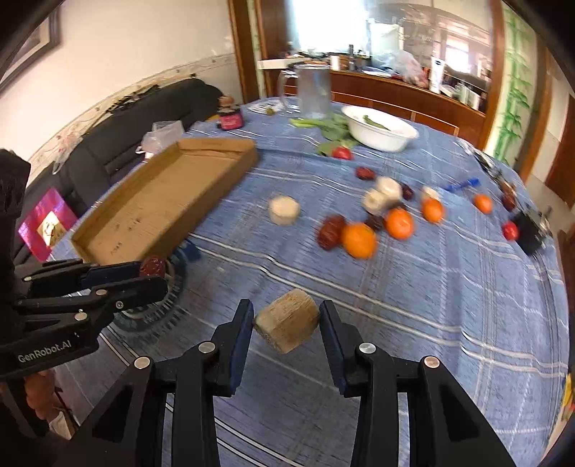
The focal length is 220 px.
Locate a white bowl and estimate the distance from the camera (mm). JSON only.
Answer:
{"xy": [381, 129], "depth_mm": 305}

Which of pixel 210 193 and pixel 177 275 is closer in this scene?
pixel 177 275

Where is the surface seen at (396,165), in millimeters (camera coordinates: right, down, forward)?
(195, -142, 327)

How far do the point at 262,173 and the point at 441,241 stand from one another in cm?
27.4

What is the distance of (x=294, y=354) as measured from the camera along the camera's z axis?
0.164 meters

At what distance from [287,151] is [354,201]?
0.147 meters

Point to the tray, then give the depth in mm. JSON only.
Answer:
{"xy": [162, 201], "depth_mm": 308}

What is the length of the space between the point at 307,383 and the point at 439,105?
99.9 centimetres

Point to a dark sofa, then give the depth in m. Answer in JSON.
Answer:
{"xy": [126, 119], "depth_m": 0.808}

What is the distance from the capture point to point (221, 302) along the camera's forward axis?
0.651 feet

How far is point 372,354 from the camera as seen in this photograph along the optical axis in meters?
0.072

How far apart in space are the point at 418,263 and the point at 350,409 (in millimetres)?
162

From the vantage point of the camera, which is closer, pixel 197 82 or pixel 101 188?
pixel 101 188

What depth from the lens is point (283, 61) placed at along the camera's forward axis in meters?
0.850

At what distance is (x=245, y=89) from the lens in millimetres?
1257

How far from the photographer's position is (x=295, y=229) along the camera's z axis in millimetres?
249

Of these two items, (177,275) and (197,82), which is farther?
(197,82)

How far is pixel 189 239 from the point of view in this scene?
0.254 m

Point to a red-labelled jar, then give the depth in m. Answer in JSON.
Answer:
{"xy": [230, 117], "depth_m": 0.448}

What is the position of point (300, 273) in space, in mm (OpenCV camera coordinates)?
(17, 25, 213)

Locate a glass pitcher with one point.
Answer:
(314,92)

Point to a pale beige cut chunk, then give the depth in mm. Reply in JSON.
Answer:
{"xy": [288, 325], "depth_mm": 106}

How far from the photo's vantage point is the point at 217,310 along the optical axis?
7.60 inches
